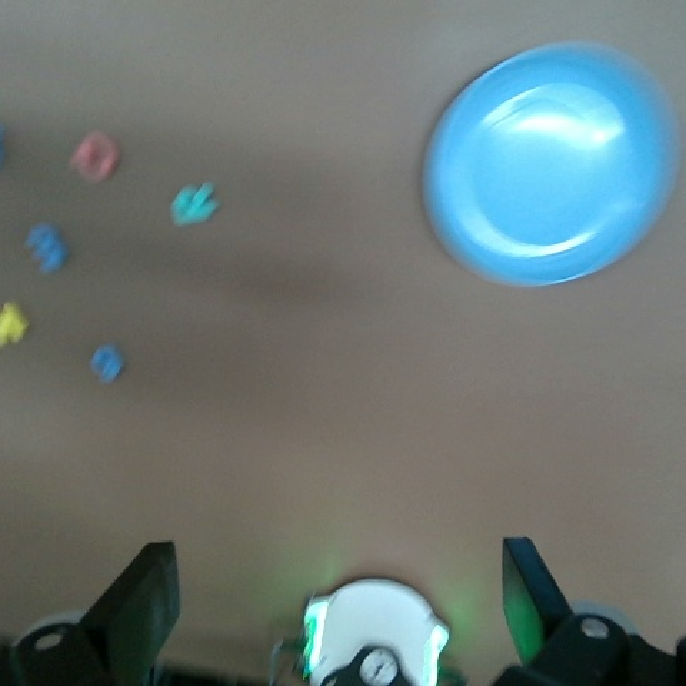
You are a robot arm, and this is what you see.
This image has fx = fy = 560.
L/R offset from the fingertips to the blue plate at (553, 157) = 0.17 m to the right
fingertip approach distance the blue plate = 0.34 m
